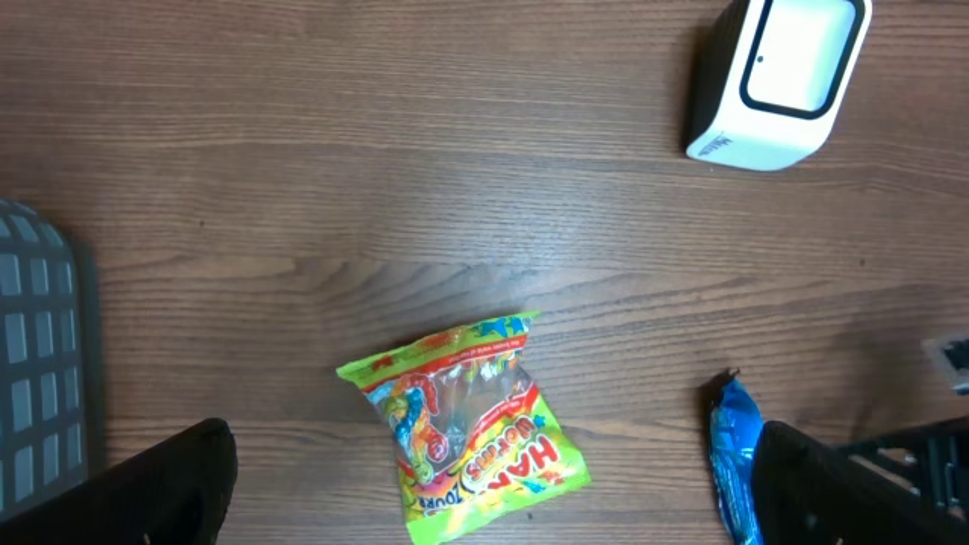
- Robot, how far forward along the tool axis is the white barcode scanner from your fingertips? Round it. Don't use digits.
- twelve inches
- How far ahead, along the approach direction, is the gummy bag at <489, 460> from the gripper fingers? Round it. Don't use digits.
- seven inches
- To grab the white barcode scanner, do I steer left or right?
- right
